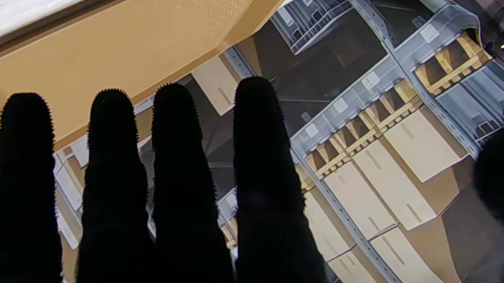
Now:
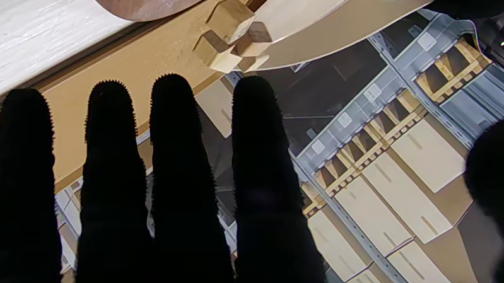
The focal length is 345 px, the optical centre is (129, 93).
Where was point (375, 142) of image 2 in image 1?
[368, 130]
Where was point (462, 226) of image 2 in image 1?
[445, 216]
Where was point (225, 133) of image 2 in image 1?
[221, 111]
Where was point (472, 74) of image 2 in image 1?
[471, 69]
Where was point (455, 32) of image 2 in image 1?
[459, 26]
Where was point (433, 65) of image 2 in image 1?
[433, 58]
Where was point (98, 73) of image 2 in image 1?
[95, 28]
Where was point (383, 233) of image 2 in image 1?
[369, 218]
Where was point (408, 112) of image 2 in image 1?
[404, 102]
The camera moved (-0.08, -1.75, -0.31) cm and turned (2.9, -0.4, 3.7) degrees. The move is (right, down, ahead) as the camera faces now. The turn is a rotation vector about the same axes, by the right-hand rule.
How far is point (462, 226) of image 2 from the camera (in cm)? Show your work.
In image 1: (445, 216)
Lens distortion: too large to triangulate
Depth by eye ~ 48.2 cm
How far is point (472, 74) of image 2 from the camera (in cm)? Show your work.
In image 1: (471, 69)
Lens distortion: too large to triangulate
Depth by eye ~ 50.9 cm
